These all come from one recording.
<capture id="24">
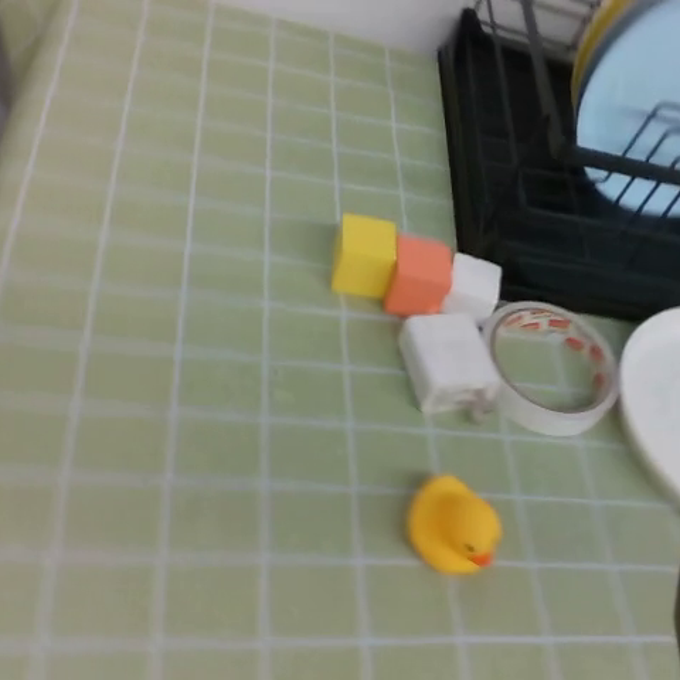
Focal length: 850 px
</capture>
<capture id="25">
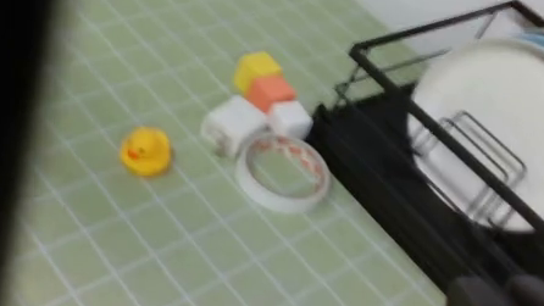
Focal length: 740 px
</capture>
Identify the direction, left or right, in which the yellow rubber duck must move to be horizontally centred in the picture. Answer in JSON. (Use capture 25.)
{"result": "right"}

